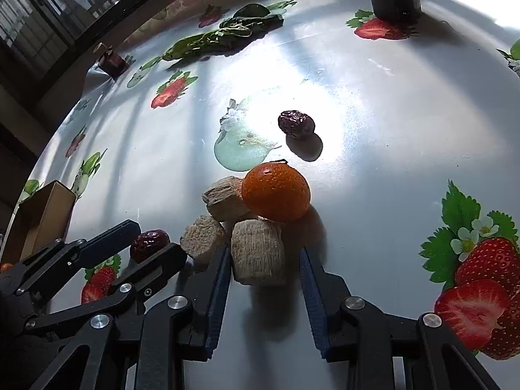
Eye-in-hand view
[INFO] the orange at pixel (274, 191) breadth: 3cm
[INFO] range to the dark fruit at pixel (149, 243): 16cm
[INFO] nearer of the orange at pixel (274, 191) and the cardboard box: the orange
